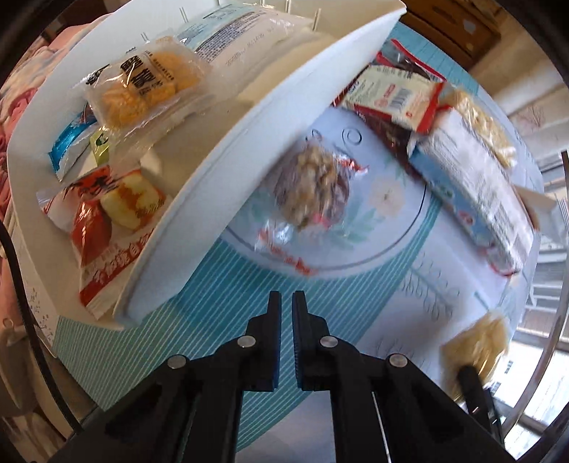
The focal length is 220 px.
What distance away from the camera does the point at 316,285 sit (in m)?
0.14

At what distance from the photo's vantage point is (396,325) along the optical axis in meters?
0.14

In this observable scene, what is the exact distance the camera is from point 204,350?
0.434 feet

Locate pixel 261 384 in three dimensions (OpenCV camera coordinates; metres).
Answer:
(-0.007, 0.050, 0.061)

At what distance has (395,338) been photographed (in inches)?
5.46

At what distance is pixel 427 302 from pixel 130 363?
0.805ft

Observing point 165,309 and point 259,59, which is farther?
point 259,59

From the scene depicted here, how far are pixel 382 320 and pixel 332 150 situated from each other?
0.13 meters

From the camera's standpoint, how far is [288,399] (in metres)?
0.13

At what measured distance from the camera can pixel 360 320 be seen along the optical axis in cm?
14.0

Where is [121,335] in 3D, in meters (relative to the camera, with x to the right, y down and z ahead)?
(-0.131, 0.082, 0.129)

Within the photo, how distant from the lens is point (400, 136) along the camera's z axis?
148 mm

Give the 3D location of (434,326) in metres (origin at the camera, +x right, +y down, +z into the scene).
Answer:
(0.124, 0.076, 0.141)

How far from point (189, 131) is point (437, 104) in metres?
0.18

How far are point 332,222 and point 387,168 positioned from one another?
0.217 ft

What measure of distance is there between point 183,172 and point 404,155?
17.1 cm

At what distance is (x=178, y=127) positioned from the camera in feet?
0.49

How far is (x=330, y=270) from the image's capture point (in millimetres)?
143

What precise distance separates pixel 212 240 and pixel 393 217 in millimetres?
126
